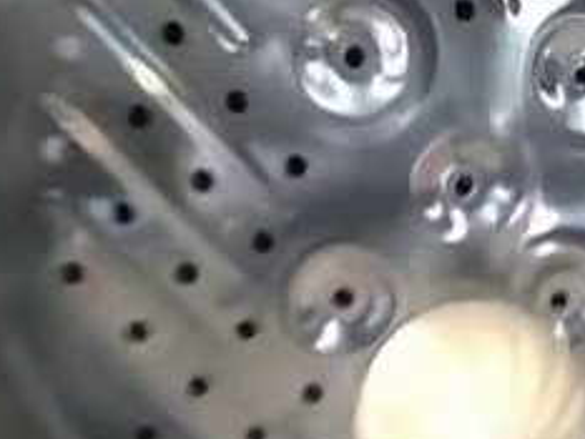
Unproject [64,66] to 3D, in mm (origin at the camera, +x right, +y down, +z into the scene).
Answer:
(-59, -40, 239)

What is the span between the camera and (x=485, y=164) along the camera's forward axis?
249 mm

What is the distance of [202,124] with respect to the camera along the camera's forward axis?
0.801 feet

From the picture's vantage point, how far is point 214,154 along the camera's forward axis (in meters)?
0.246

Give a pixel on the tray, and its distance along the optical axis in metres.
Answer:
[450,66], 0.244 metres

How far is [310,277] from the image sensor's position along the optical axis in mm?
253

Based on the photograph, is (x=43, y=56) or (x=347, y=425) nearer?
(x=43, y=56)

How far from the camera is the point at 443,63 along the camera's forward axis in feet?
0.799

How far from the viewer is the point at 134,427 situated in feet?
0.844

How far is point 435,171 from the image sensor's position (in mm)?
249

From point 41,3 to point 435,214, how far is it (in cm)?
12.1

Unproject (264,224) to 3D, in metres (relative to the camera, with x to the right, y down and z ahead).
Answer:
(-0.007, 0.002, 0.250)

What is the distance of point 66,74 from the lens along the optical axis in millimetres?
240

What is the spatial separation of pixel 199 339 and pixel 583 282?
0.404 ft

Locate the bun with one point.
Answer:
[475, 417]

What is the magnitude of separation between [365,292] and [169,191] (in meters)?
0.064

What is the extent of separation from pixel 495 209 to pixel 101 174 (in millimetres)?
116
